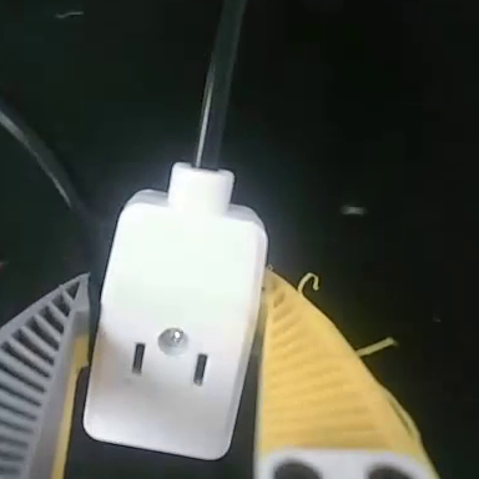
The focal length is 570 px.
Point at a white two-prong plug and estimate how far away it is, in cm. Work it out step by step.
Pixel: (187, 260)
Edges: (154, 449), (203, 170)
Span in pixels = sqrt((203 - 154)**2 + (449 - 170)**2) = 283 px
Physical span ~ 6.1 cm
Distance = focal length * physical span / span in pixels = 570 * 6.1 / 283 = 12.3 cm
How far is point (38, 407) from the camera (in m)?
0.090
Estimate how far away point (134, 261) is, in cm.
12.1
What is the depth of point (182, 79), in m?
0.195
